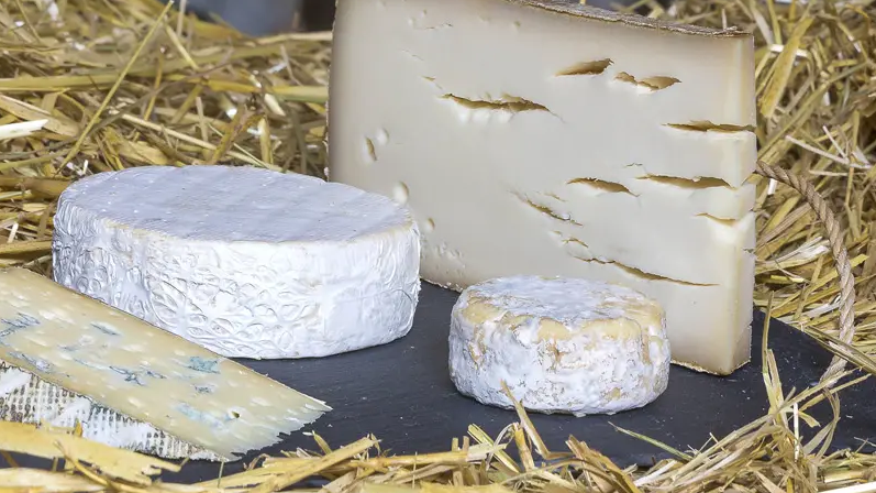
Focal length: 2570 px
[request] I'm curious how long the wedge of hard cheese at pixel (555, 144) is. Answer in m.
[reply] 0.169 meters
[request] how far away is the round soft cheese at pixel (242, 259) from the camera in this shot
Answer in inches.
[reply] 34.7 inches
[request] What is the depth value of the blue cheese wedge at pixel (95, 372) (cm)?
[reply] 82.8 centimeters
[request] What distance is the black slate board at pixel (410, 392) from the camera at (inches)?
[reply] 34.2 inches
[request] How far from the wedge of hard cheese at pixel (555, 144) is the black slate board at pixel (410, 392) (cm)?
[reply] 11.4 centimeters
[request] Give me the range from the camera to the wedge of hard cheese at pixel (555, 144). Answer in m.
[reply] 0.930 meters
